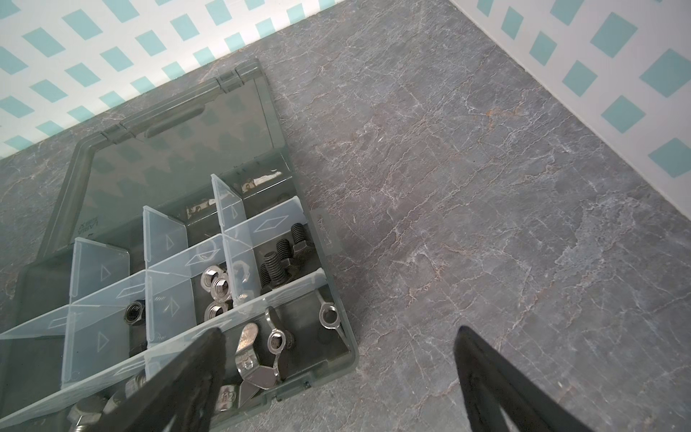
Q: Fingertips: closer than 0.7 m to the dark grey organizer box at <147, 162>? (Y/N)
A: Y
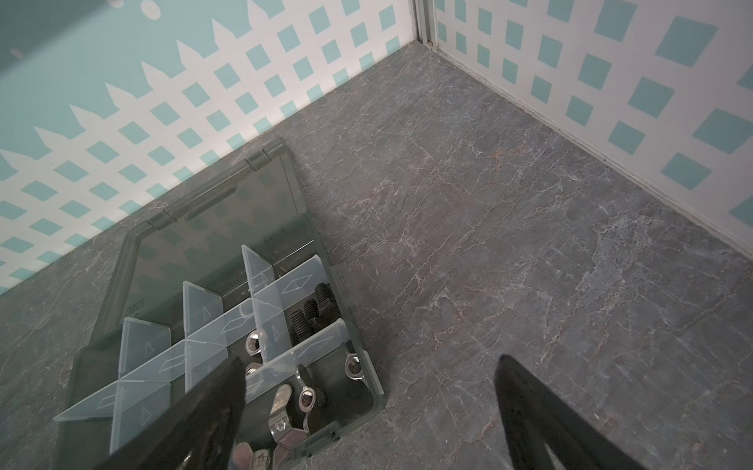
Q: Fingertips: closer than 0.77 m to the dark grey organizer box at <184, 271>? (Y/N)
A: Y
